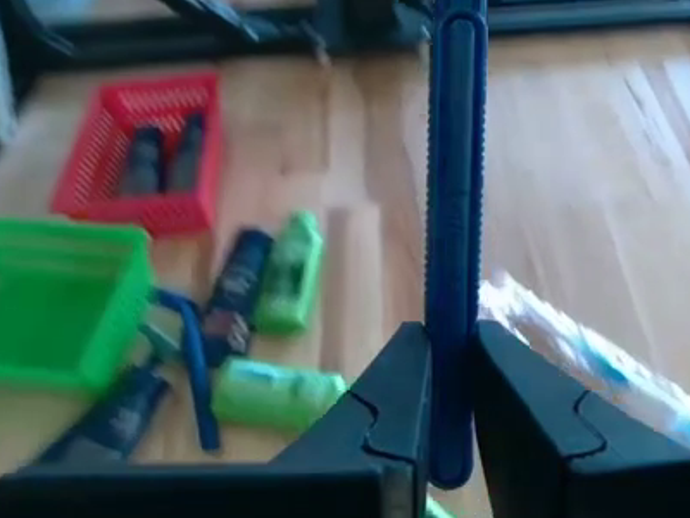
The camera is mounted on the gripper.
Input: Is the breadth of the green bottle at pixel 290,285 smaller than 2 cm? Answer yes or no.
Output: No
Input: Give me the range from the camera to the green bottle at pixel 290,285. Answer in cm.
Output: The distance from the camera to the green bottle at pixel 290,285 is 39.1 cm.
